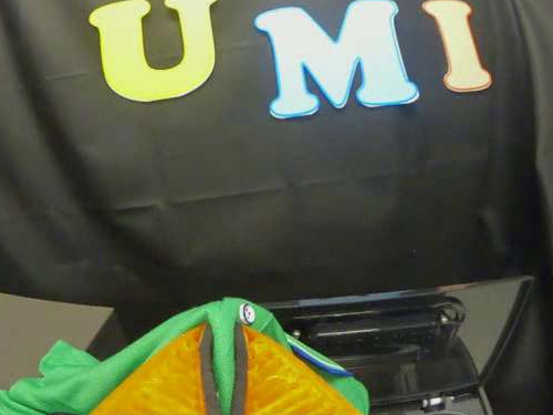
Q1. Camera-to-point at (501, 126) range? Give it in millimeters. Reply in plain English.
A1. That's 873 millimetres.

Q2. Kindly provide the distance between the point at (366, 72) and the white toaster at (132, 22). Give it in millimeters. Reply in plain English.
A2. I can't answer that: there isn't a white toaster in the photo.

